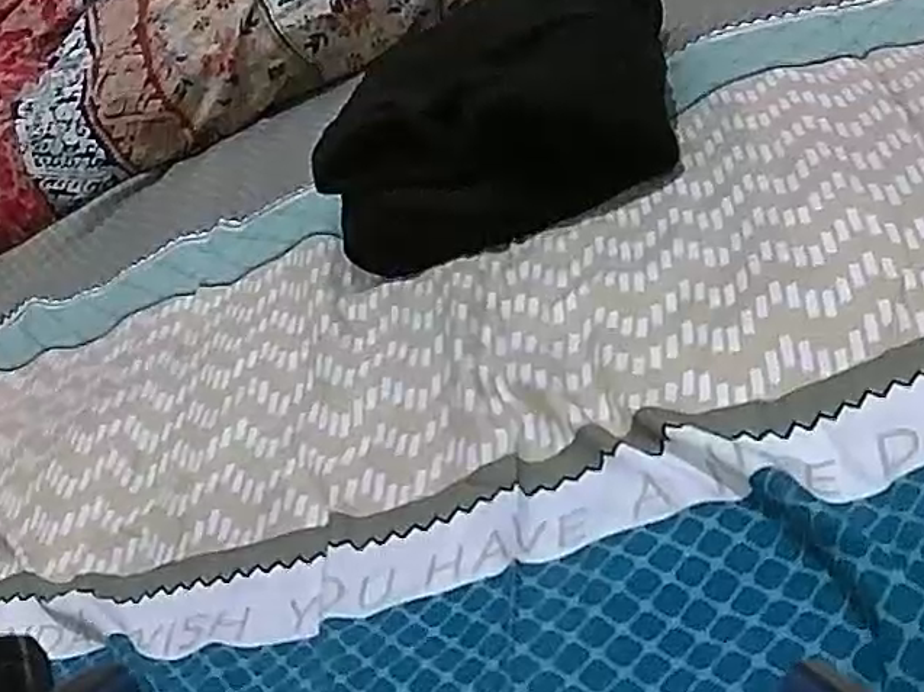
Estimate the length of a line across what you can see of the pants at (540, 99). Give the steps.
Physical span ~ 20.0 cm
Opposite edges: (323, 194), (665, 45)
Span in pixels = sqrt((665 - 323)**2 + (194 - 45)**2) = 373 px
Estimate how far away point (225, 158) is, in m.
0.845
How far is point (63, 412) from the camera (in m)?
0.612
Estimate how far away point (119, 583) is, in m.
0.459
